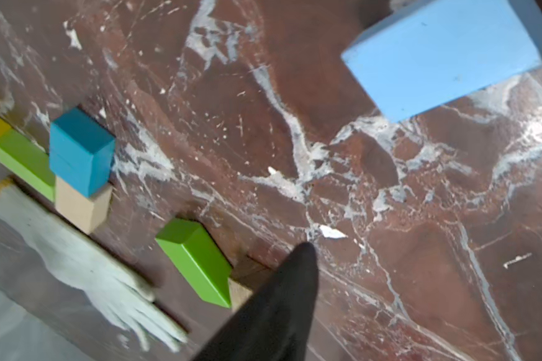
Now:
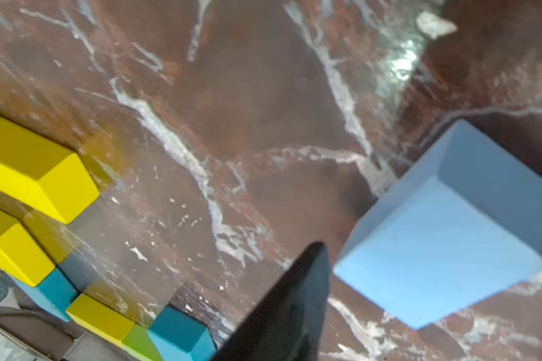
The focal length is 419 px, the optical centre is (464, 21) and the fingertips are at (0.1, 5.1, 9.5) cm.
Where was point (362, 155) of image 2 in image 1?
out of view
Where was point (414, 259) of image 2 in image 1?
[430, 46]
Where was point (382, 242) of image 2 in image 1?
[409, 27]
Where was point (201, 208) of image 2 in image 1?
out of view
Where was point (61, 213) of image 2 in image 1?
out of view
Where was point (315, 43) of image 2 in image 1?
out of view
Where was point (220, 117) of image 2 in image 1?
out of view
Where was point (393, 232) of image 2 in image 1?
[422, 20]
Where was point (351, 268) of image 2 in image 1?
[363, 53]
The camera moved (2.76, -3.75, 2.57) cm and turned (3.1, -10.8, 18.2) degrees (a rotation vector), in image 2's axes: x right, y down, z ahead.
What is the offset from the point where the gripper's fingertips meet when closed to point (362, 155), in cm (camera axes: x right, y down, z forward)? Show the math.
Match in image 1: out of view, so can't triangulate
Depth: about 10.7 cm
Right of the camera: about -2.6 cm
Down from the camera: about 3.2 cm
From the fingertips = (right, down, depth) - fingertips = (-2.6, 3.2, 10.7) - (0.1, 5.1, 9.5) = (-2.7, -1.9, 1.2) cm
If I closed now, would that point be between the fingertips? no
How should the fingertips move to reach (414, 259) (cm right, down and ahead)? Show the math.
Match in image 1: (430, 46)
Lens distortion: small
Without the rotation = (430, 46) rotated by (-3.1, 10.8, -18.2) degrees = (521, 66)
Shift in y = 66 - 259 = -193 px
Pixels from centre = 66 - 21 = 45 px
Depth = (focal length * move down - pixels from centre * move ahead) / shift = (419 * (-3.75) - 45 * 2.57) / (-193) = (-1571.25 - 115.65) / (-193) = -1686.9 / (-193) = 8.7 cm
Right of the camera: about -1.0 cm
Down from the camera: about 4.6 cm
From the fingertips = (right, down, depth) - fingertips = (-1.0, 4.6, 8.7) - (0.1, 5.1, 9.5) = (-1.1, -0.5, -0.8) cm
If I closed now, would that point be between the fingertips? yes
